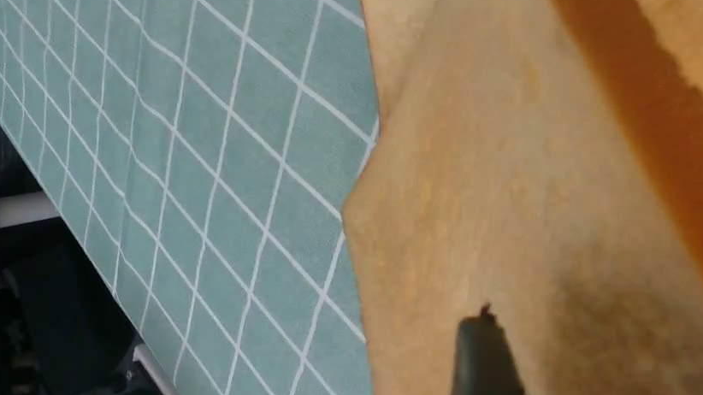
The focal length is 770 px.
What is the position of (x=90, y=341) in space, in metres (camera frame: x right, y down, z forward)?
(-0.446, 0.247, 1.305)

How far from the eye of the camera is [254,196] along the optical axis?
0.385 meters

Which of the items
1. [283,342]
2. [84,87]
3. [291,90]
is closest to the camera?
[291,90]

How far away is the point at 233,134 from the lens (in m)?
0.392

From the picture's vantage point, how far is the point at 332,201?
0.335 m

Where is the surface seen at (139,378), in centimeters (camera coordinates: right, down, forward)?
(-15.0, 12.8, 54.3)

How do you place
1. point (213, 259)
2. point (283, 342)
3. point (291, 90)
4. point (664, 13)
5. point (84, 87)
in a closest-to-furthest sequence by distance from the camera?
1. point (664, 13)
2. point (291, 90)
3. point (283, 342)
4. point (213, 259)
5. point (84, 87)

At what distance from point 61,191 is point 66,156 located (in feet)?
0.131

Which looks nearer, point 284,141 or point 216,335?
point 284,141

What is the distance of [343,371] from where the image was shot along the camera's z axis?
348 mm

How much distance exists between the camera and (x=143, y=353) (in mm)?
535

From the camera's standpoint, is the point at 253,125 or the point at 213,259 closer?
the point at 253,125

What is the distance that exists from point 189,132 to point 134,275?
142mm

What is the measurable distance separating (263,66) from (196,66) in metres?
0.068

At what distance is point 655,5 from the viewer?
17.4 centimetres

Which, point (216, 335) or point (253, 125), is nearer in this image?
point (253, 125)

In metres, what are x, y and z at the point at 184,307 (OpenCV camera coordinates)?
(-0.102, 0.067, 0.470)

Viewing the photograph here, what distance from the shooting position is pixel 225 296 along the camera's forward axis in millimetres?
425

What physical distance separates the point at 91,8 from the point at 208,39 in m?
0.159

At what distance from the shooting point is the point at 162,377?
1.703ft

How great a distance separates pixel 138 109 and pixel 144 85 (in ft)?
0.054

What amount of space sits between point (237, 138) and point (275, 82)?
0.155ft

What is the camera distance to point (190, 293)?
18.13 inches
